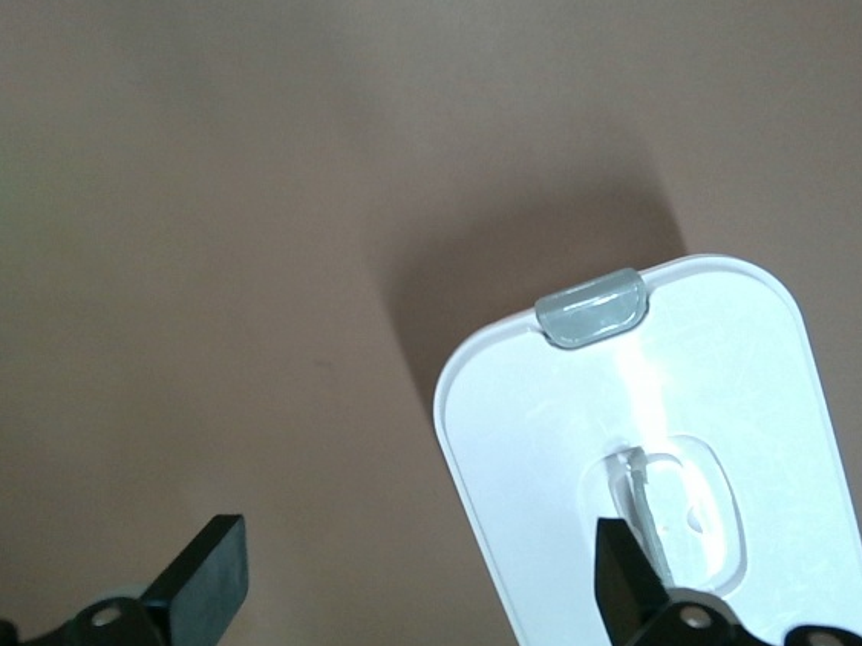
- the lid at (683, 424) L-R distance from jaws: Right by 0.15 m.
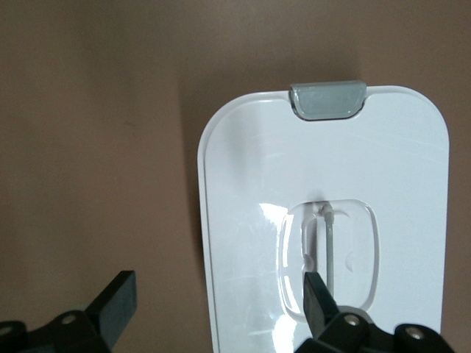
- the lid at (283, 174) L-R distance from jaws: Right by 0.05 m.
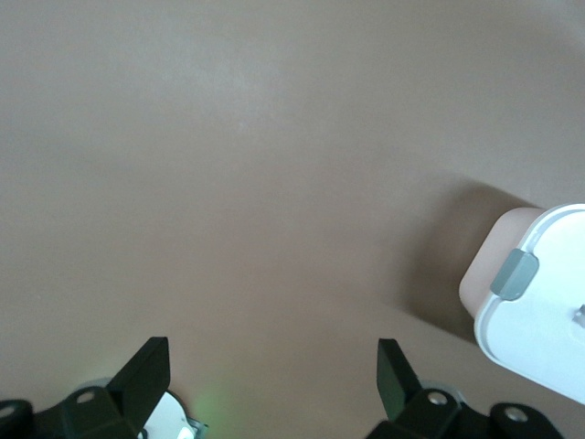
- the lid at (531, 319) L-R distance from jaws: Right by 0.32 m.
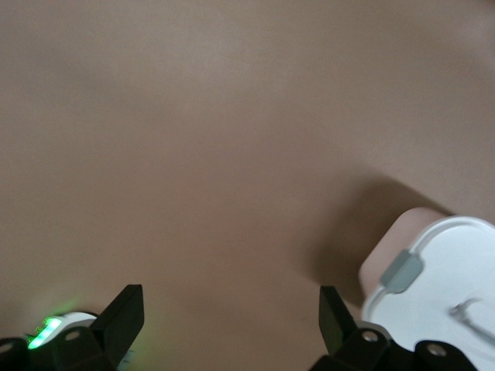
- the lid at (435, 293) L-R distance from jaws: Right by 0.28 m.
